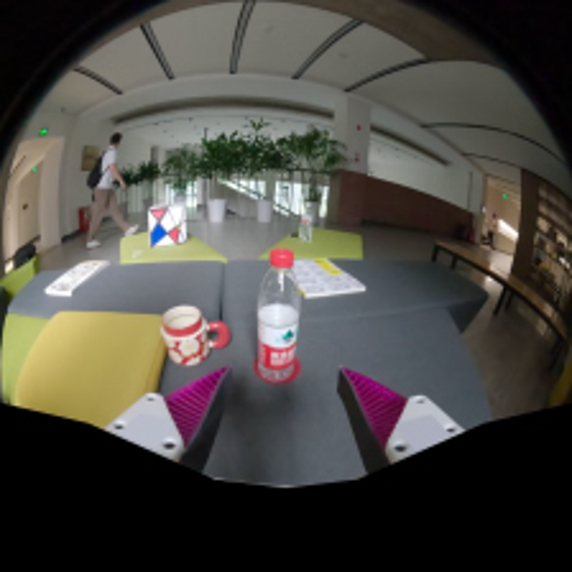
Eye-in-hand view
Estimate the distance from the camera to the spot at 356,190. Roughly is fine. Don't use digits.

four hundred twenty-nine centimetres

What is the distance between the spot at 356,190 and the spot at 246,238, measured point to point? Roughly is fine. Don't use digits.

two hundred seventy-eight centimetres

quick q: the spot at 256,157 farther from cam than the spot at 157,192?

no

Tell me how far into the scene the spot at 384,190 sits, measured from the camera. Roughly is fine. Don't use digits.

four hundred sixty centimetres

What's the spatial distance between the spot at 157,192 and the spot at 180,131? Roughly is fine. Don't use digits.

two hundred fifty-three centimetres

